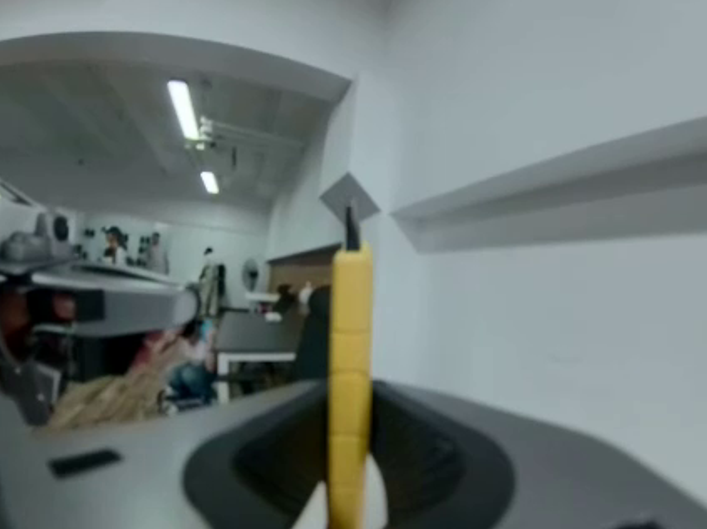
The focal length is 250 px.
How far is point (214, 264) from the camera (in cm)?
559.8
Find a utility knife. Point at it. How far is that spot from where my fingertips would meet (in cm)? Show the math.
Where the fingertips would meet: at (337, 377), depth ≈ 10.7 cm
Utility knife: at (350, 342), depth ≈ 9.9 cm
Ahead = object depth - fingertip depth = 9.9 - 10.7 = -0.8 cm
Right of the fingertips ≈ 0.6 cm
Down from the fingertips ≈ -1.9 cm
Straight-line distance = sqrt(ahead^2 + right^2 + down^2) = sqrt((-0.8)^2 + 0.6^2 + (-1.9)^2) = 2.1 cm
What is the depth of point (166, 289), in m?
0.131
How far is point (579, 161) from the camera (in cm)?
37.6
